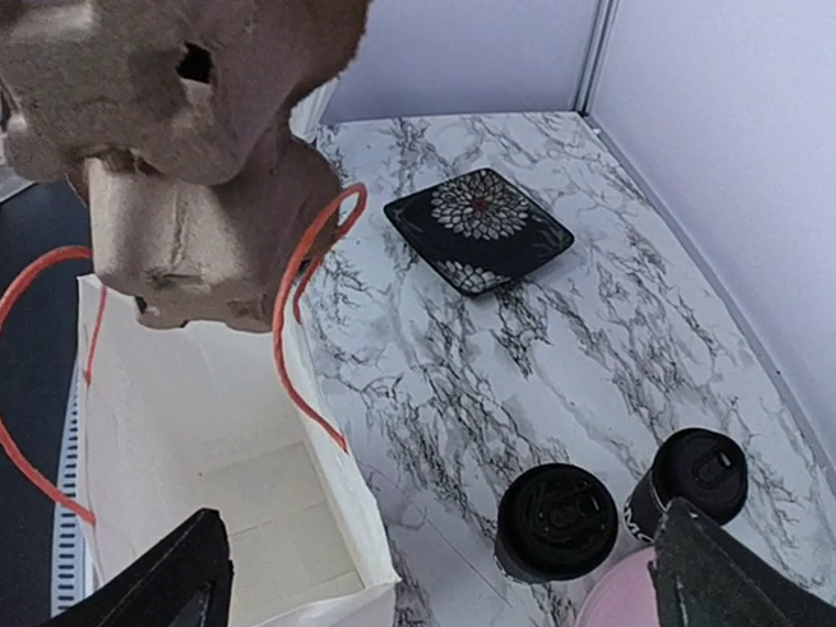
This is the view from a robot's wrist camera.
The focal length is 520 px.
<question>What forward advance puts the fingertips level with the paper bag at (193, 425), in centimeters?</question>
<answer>I'd say 25.0 cm.</answer>
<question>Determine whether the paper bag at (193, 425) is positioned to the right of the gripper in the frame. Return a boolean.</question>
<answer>False</answer>
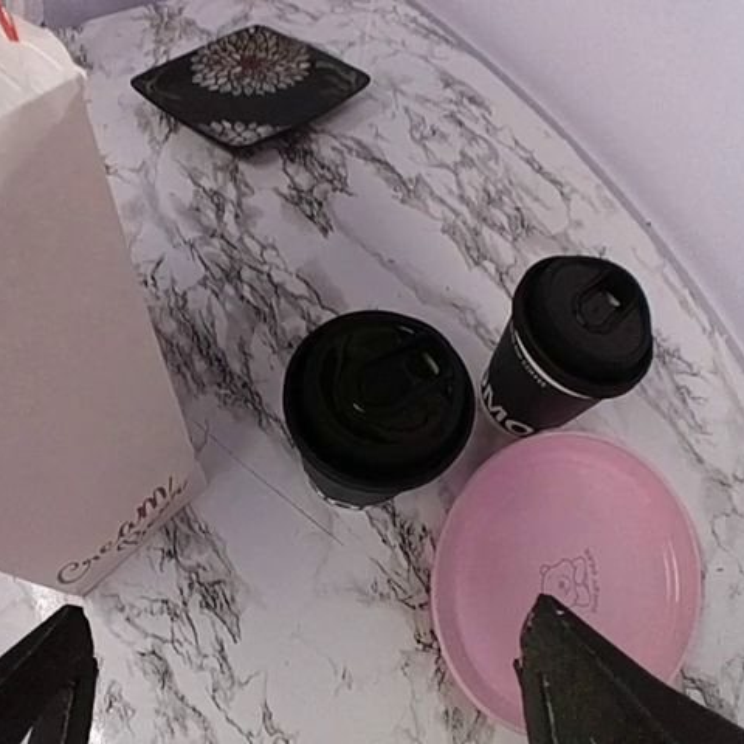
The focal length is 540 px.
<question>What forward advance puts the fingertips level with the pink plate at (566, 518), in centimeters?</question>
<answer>I'd say 17.9 cm.</answer>
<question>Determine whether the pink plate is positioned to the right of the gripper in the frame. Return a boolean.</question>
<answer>True</answer>
